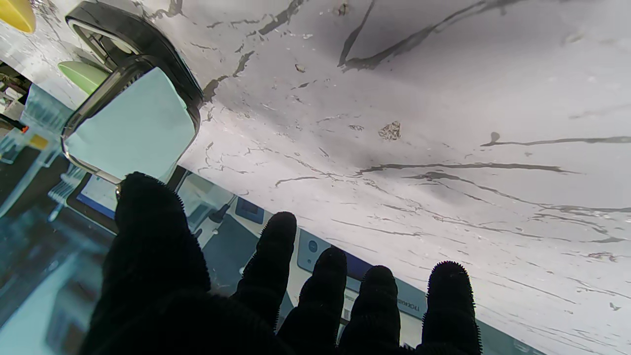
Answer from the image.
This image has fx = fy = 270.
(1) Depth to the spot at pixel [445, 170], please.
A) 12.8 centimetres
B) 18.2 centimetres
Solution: A)
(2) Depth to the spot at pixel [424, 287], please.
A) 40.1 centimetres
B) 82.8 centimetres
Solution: A)
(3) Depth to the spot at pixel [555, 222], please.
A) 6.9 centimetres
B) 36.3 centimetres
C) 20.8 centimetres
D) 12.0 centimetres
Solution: D)
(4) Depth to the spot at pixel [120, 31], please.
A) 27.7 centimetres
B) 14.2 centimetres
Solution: B)
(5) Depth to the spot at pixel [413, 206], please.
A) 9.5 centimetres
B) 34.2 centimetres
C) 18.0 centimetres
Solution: C)
